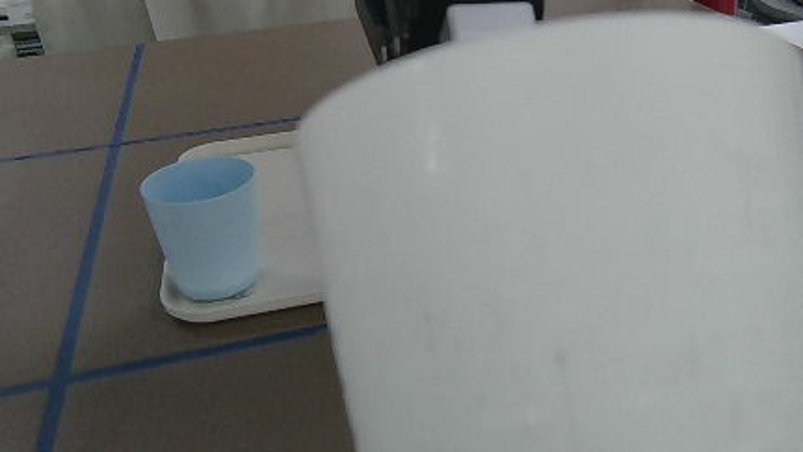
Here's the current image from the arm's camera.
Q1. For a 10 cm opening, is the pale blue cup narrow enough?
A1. yes

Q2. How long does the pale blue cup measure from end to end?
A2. 10.0 cm

